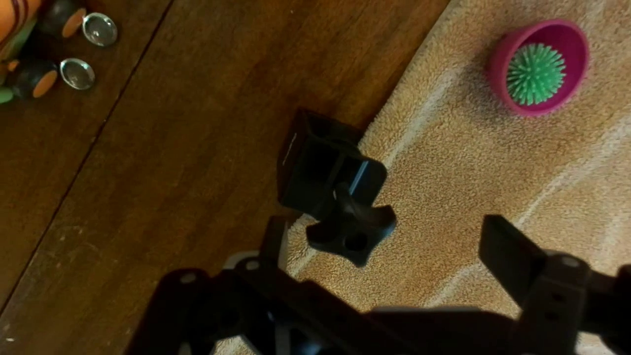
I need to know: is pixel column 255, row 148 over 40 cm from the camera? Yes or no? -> no
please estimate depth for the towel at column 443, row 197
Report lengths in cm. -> 29.9
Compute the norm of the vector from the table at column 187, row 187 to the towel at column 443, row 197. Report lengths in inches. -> 8.1
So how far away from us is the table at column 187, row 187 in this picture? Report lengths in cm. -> 27.4
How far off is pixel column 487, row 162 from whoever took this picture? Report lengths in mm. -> 290
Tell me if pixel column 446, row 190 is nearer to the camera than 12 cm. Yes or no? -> no
